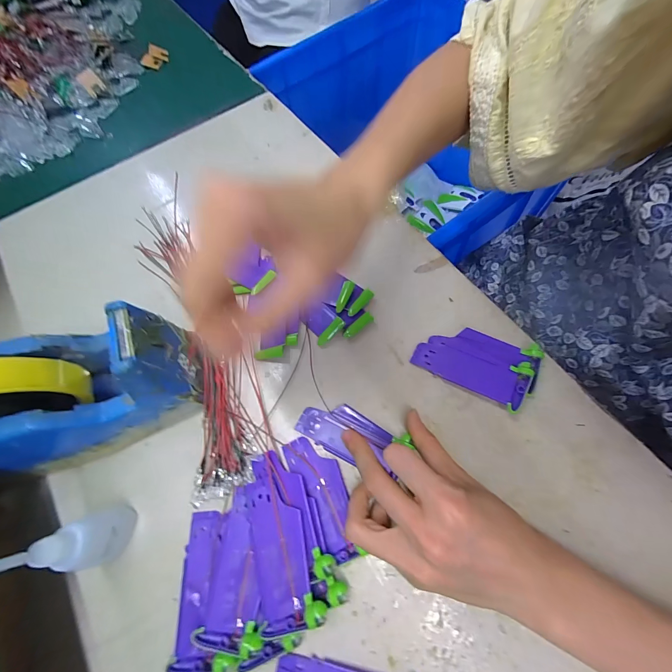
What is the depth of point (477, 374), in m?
0.256
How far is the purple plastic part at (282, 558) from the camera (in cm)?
21.2
